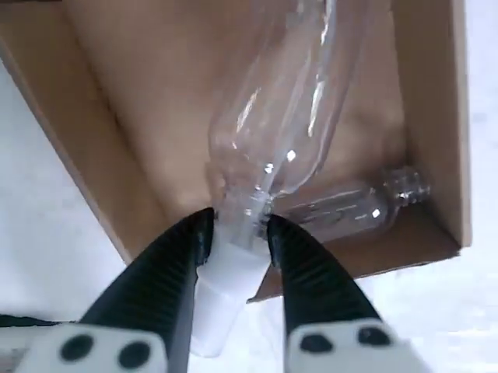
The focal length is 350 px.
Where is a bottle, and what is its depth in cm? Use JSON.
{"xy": [356, 207], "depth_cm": 19.7}
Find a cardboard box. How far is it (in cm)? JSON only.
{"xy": [110, 74], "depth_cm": 17.6}
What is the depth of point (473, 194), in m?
0.197
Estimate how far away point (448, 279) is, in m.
0.222
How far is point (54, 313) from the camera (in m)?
0.248
